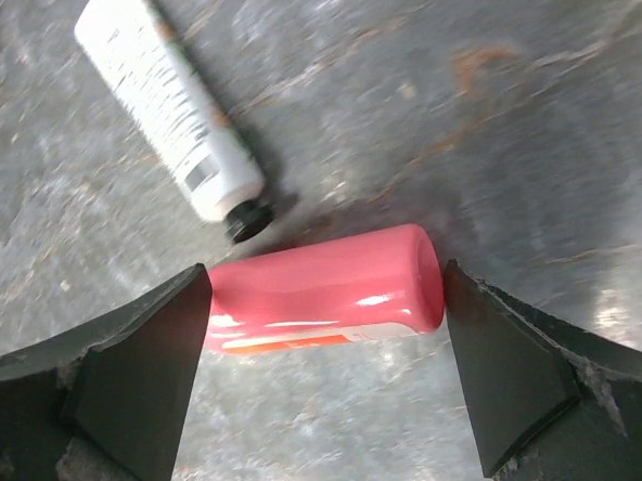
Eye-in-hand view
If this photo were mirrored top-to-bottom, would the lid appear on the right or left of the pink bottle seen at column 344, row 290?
left
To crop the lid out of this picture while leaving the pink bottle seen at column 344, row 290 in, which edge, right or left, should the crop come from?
left
